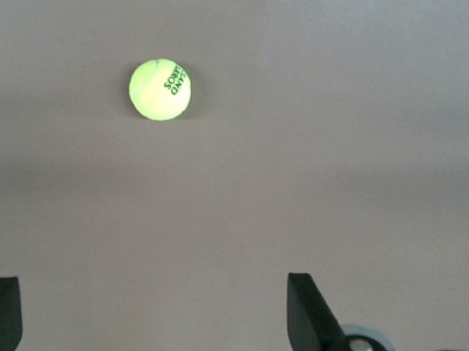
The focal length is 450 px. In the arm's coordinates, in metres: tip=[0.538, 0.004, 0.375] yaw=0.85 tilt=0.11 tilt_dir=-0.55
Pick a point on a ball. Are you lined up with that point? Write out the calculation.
Ball: at (160, 84)
Where the gripper would land: (169, 110)
Gap right in the picture ≈ -0.010 m
Gap up in the picture ≈ 0.030 m
Picture right, in the arm's axes = (cos(yaw), sin(yaw)) = (cos(0.85), sin(0.85)) = (0.660, 0.751)
Picture up, in the arm's axes = (-sin(yaw), cos(yaw)) = (-0.751, 0.660)
Move = gap right × picture right + gap up × picture up = -0.010 × (0.660, 0.751) + 0.030 × (-0.751, 0.660) = (-0.029, 0.012) m
Goal = tip + move = (0.538, 0.004) + (-0.029, 0.012) = (0.509, 0.016) m
Length of the move = √((-0.029)² + 0.012²) = 0.031 m
Lined up (within 0.02 m)? 0.031 ≥ 0.02, so no
